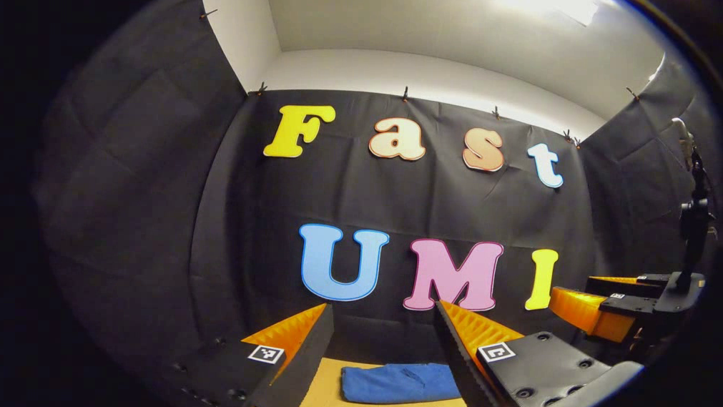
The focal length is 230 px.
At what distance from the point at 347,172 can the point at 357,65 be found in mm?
1041

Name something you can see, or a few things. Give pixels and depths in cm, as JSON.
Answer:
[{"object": "black cloth wall", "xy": [425, 207], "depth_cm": 83.1}]

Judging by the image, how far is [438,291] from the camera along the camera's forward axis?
29.10 inches

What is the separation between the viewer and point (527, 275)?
2.275 feet

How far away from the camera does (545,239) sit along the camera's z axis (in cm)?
71.9

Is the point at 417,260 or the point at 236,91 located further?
the point at 236,91

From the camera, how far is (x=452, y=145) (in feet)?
2.91

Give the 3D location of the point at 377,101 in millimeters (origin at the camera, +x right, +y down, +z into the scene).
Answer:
(69, -543, 976)

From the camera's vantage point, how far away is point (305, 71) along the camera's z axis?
1.35 meters

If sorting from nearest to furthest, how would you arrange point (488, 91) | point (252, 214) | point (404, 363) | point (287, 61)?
1. point (404, 363)
2. point (252, 214)
3. point (488, 91)
4. point (287, 61)

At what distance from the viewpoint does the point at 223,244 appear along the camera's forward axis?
0.84 metres

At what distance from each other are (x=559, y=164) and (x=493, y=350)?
3.928 ft

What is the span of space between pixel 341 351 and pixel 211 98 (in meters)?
1.36

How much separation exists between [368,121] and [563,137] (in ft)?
3.41

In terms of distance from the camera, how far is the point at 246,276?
846 mm

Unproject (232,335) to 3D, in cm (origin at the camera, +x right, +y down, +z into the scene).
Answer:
(-58.4, 64.4, 72.4)

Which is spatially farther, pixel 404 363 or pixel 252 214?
pixel 252 214

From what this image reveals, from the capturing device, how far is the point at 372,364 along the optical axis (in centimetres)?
70.1
